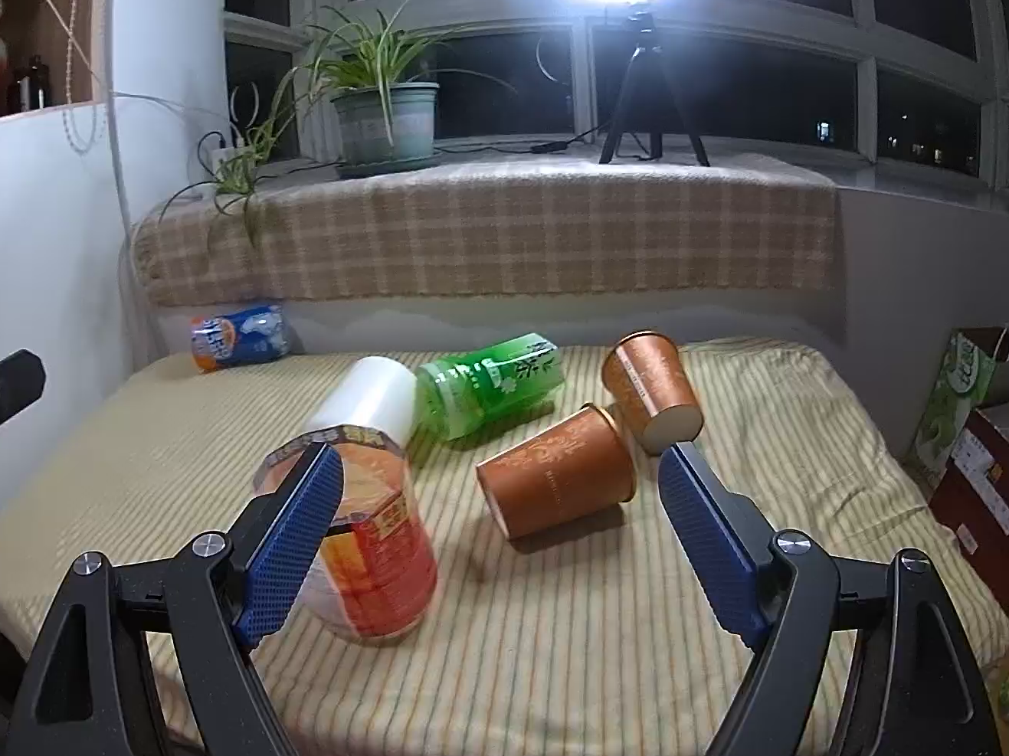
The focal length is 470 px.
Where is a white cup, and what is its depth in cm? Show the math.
Pixel: (367, 394)
Edge pixels: (331, 391), (415, 408)
Size in the image = sqrt((415 - 331)**2 + (408 - 391)**2) = 86 px
Real size ~ 6.4 cm
Distance = focal length * real size / size in the image = 470 * 6.4 / 86 = 35.0 cm
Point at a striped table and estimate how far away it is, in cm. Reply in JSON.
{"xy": [588, 655], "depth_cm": 19.5}
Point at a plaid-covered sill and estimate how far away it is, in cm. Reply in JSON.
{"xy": [496, 230], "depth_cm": 48.7}
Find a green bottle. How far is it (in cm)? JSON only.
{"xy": [492, 383], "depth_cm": 36.8}
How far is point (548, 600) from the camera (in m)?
0.233
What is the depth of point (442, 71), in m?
1.135
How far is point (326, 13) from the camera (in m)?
1.018
